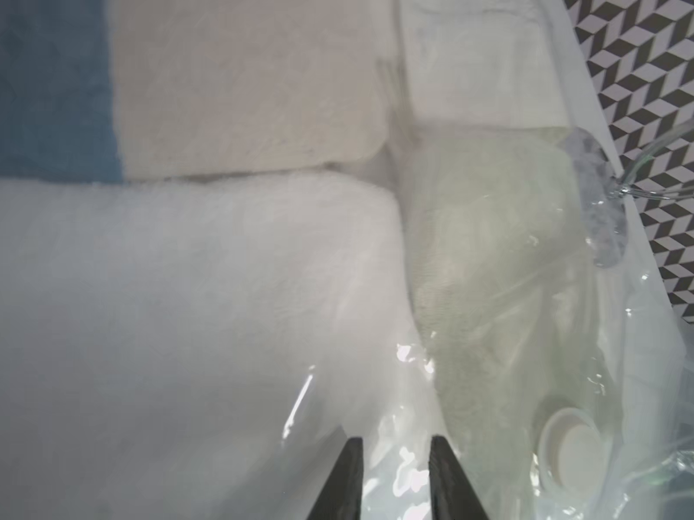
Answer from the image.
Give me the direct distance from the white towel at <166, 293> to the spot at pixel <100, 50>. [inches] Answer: 3.0
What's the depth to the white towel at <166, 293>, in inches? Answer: 3.8
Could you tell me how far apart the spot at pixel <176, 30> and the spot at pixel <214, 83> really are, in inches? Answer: 0.8
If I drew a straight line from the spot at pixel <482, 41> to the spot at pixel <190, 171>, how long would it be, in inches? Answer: 9.1
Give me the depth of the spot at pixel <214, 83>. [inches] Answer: 4.7
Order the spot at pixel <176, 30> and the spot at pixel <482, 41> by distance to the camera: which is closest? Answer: spot at pixel <176, 30>
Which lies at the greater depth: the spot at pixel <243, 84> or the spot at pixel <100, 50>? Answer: spot at pixel <243, 84>
